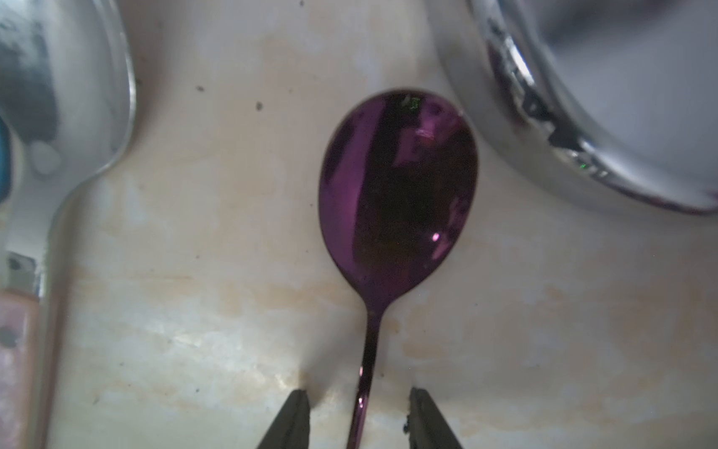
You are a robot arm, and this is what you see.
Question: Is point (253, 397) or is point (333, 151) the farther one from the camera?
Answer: Point (253, 397)

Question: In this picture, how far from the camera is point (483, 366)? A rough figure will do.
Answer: About 9 cm

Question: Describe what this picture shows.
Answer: A shiny spoon lies on a light mottled surface between a larger metal utensil and a rounded silver metal object, with dark gripper tips at the bottom edge.

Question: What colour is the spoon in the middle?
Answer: Dark purple

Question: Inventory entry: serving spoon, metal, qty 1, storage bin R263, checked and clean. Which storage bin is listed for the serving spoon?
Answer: R263

